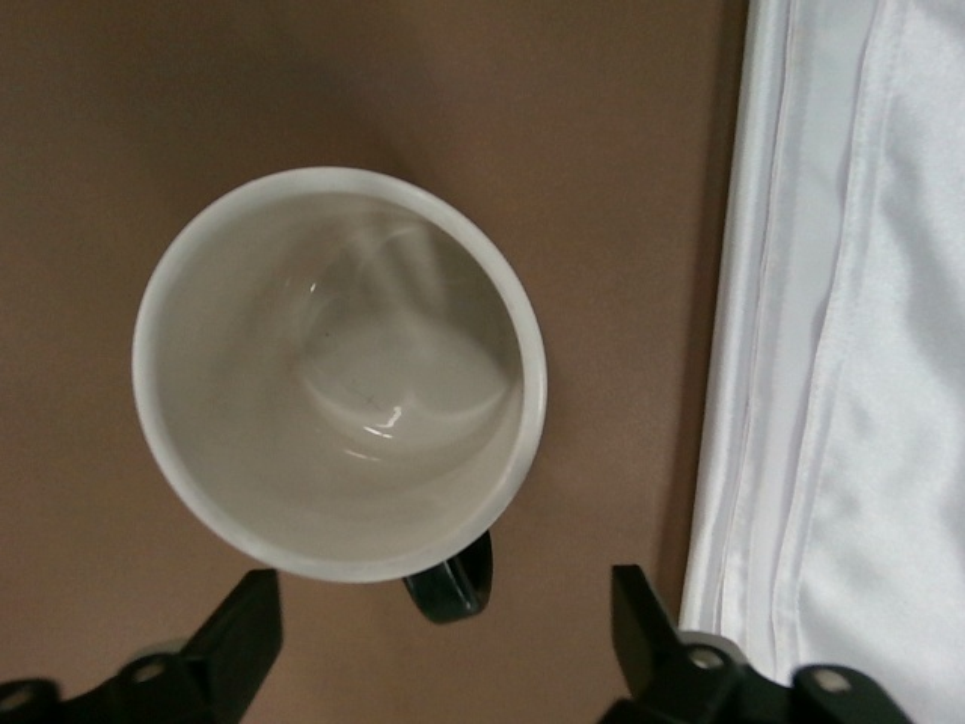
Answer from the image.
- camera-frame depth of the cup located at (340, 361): 20.7 centimetres
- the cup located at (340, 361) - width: 9.3 centimetres
